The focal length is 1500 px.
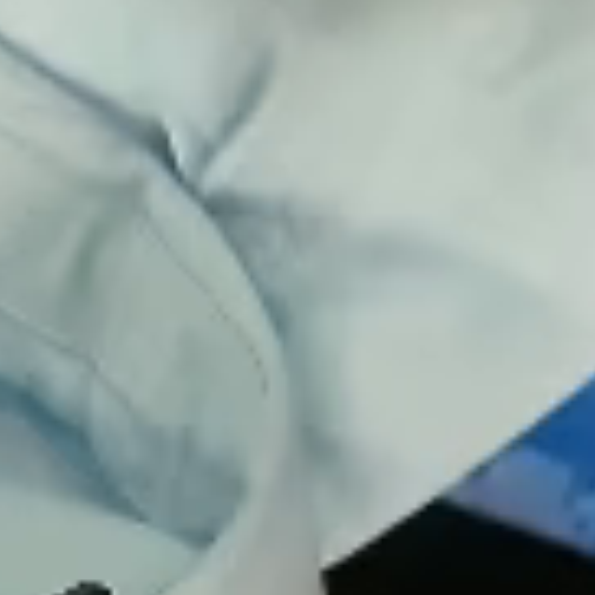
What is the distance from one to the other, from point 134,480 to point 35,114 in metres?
0.078

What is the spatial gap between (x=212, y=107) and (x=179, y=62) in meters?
0.010

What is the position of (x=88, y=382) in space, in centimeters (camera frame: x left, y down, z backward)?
(4.3, 1.8, -30.9)

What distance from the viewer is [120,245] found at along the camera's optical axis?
299 mm

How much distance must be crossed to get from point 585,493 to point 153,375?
9.0 cm

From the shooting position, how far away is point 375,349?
0.958ft

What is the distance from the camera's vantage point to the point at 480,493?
30.6 cm

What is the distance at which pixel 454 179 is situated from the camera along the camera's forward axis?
276 mm

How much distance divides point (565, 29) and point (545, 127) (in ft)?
0.057

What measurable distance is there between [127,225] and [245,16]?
0.049m

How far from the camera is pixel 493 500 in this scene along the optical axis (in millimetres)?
306

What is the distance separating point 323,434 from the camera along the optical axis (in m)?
0.302

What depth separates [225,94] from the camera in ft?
0.922

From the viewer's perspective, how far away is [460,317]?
28.7 centimetres

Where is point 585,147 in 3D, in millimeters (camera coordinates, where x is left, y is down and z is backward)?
(-51, -27, -271)

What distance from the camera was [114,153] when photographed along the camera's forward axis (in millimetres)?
291

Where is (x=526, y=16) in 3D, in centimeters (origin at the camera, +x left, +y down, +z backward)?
(-3.9, -4.8, -26.5)
